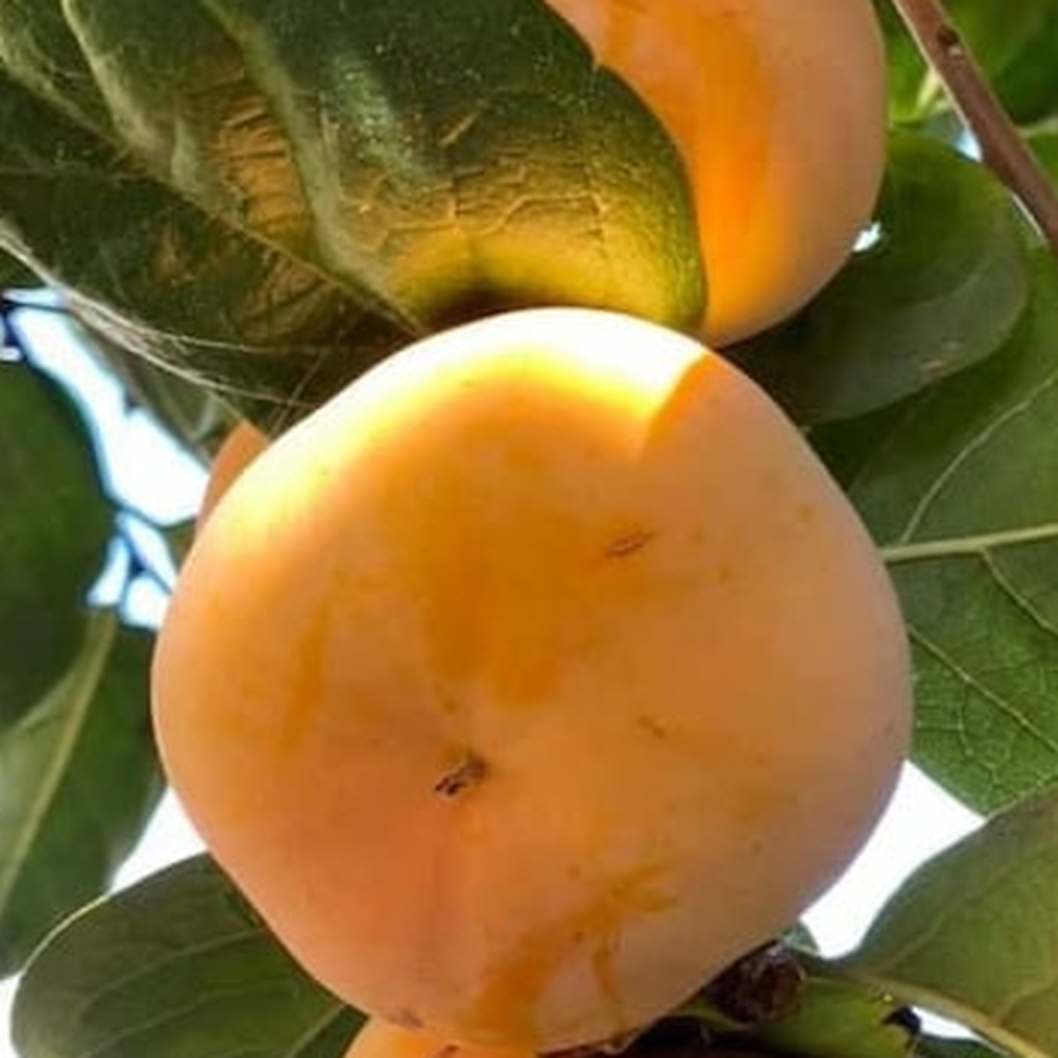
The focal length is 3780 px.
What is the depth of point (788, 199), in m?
0.454
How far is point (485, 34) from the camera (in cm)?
42.7
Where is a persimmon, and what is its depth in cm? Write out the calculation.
Location: (533, 680)
Endpoints: (214, 855), (846, 506)
Apparent size = √((846 − 214)² + (855 − 506)²) = 722 px
Actual size ≈ 7.7 cm
Depth = focal length × actual size / apparent size = 3780 × 7.7 / 722 = 40.3 cm
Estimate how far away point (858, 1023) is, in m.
0.449
